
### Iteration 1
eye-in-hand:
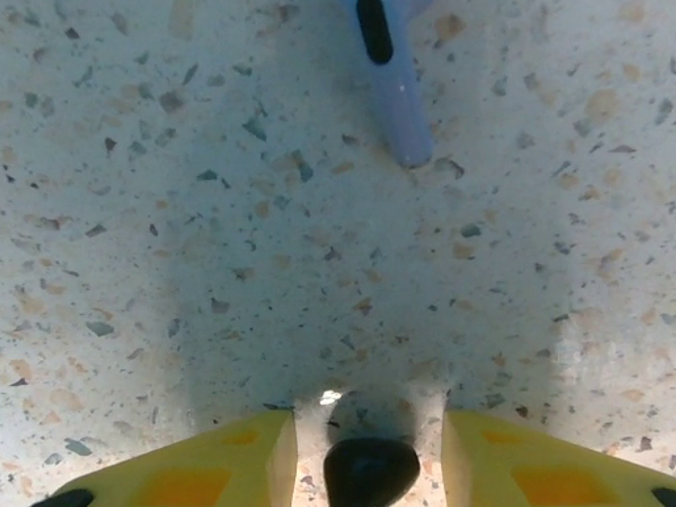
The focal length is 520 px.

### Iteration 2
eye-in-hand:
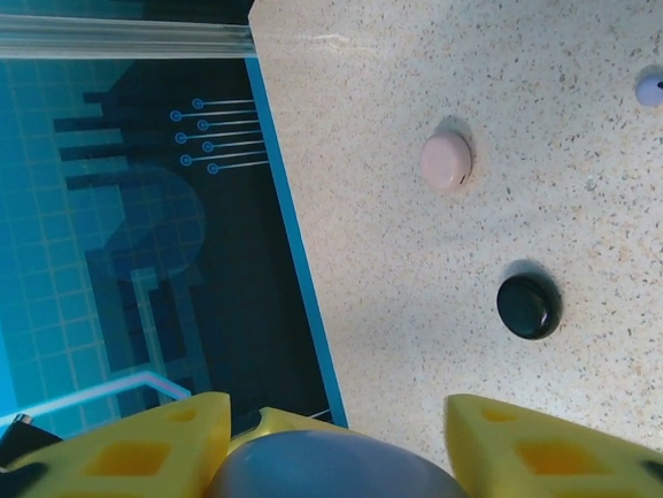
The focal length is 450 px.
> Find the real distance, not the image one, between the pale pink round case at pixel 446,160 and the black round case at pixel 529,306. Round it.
around 13 cm
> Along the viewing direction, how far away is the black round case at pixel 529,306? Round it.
around 32 cm
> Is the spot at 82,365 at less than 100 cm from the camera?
yes
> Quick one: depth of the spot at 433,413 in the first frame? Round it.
around 9 cm
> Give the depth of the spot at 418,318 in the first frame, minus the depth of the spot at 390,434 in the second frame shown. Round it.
-48 cm
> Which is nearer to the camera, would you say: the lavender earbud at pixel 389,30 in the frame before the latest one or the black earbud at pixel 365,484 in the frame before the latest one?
the lavender earbud
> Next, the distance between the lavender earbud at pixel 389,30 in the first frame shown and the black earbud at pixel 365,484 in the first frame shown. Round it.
around 7 cm
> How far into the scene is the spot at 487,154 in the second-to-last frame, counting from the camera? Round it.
around 7 cm
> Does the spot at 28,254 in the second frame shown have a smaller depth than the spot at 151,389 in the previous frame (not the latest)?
no
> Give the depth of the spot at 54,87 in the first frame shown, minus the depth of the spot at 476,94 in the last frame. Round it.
-27 cm
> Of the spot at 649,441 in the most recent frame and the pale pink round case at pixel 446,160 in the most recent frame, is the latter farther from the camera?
yes
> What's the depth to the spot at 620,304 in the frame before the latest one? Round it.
around 8 cm
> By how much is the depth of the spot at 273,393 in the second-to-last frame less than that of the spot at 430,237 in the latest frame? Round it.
34 cm
